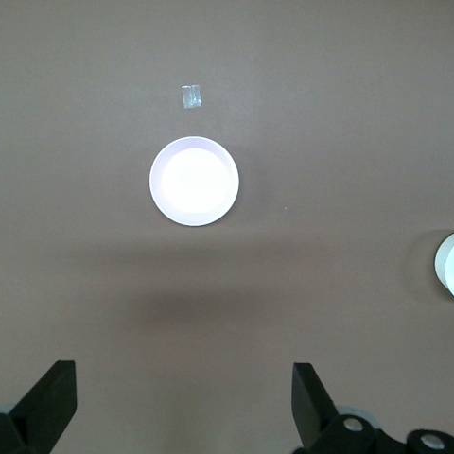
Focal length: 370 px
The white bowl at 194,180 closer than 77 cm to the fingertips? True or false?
true

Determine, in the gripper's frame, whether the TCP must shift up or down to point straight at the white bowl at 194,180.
up

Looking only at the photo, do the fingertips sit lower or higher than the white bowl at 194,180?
lower

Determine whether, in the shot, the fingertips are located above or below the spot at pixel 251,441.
above

